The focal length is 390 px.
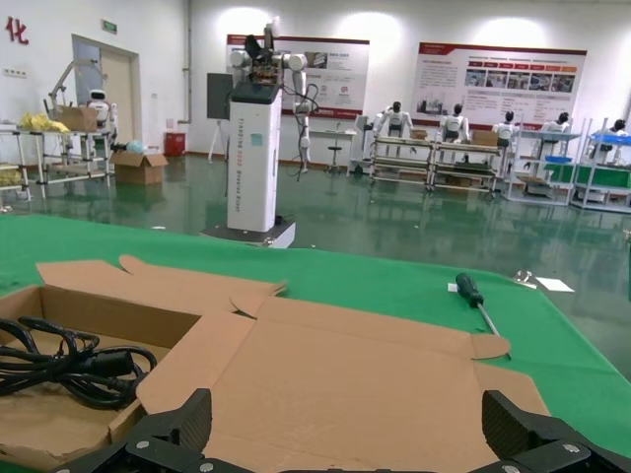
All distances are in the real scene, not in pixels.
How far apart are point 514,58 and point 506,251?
409.1 cm

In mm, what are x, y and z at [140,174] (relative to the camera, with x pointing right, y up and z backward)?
(-2368, 855, -5140)

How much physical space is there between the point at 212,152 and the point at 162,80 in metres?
1.47

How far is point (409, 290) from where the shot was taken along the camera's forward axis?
2.239 feet

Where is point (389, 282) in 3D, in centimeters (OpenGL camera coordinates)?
(13.2, -8.0, -70.9)

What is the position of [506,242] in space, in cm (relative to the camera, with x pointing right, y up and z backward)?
(188.9, -4.1, -385.1)

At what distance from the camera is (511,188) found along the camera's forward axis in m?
5.84

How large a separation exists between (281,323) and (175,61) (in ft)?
25.44

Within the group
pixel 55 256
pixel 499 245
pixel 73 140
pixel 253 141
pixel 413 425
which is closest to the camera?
pixel 413 425

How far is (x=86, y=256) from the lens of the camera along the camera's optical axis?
70.7 centimetres

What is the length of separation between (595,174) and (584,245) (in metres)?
1.91

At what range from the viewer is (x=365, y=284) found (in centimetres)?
69.2

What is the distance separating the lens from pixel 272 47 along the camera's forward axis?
2.60m

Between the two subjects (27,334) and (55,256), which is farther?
(55,256)

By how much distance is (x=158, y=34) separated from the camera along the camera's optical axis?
6503 millimetres

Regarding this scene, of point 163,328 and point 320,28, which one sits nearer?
point 163,328

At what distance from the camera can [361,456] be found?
0.28 metres

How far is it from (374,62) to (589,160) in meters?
3.60

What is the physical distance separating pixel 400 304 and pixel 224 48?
286.59 inches

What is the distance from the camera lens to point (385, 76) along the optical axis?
645.4 cm

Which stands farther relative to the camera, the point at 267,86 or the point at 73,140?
the point at 73,140

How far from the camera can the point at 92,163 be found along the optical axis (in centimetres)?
503.8

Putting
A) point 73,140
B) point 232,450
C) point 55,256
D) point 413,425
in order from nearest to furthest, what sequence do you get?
point 232,450 < point 413,425 < point 55,256 < point 73,140
